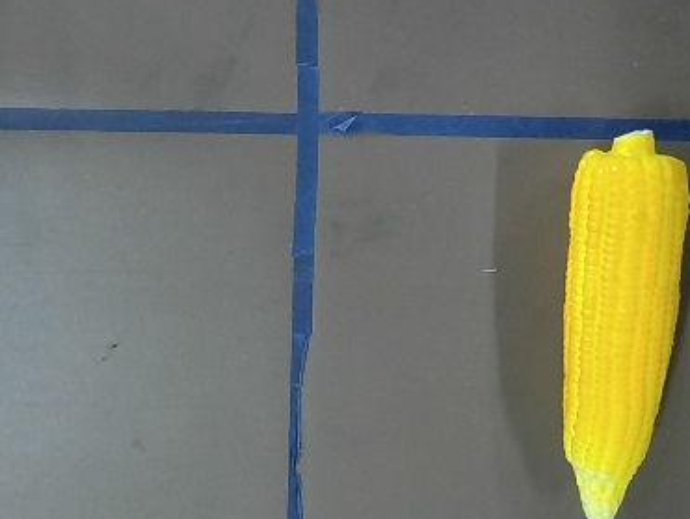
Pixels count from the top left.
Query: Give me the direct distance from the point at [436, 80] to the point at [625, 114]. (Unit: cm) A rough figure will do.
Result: 9
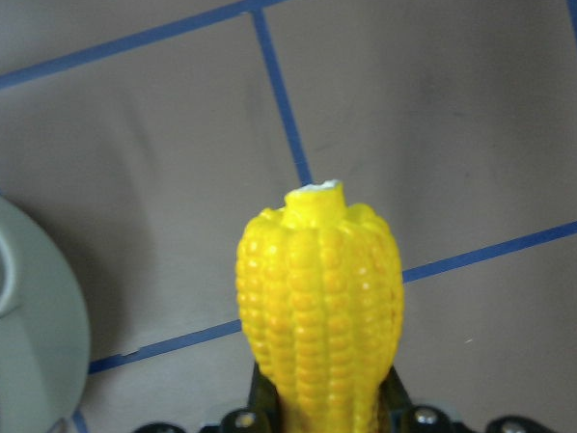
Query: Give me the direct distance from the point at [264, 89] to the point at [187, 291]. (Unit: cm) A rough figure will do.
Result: 17
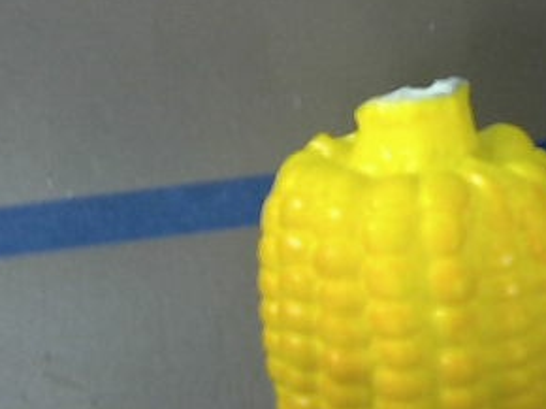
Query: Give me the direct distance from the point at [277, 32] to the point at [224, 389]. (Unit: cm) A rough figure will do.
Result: 7
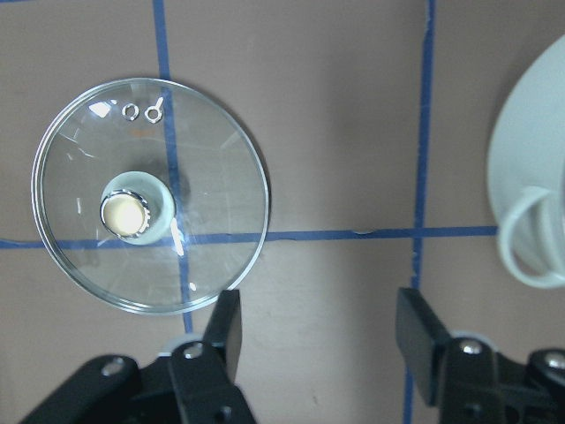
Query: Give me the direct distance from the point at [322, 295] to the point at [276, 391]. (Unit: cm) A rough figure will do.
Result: 12
